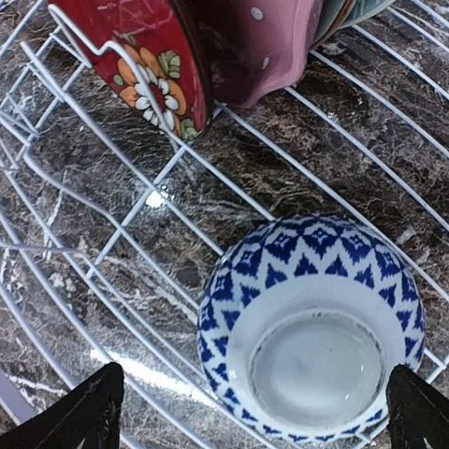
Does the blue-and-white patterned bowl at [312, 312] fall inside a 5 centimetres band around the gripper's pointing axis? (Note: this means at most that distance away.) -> Yes.
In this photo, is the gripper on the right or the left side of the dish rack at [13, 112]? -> right
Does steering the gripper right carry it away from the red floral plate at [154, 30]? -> Yes.
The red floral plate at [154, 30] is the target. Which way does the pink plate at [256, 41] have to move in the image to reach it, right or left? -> left
